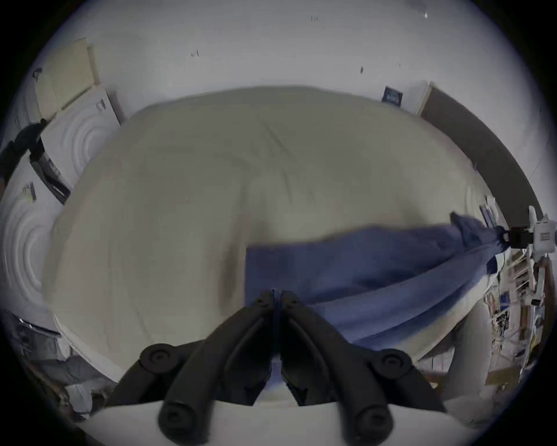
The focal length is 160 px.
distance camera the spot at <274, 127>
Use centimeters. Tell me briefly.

Around 36.6 cm.

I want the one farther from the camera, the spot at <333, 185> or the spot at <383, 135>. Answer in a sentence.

The spot at <383, 135> is more distant.

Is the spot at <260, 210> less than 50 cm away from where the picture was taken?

Yes.

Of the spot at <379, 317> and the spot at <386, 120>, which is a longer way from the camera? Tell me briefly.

The spot at <386, 120>.

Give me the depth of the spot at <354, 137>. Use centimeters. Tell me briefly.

36.2 cm, roughly.

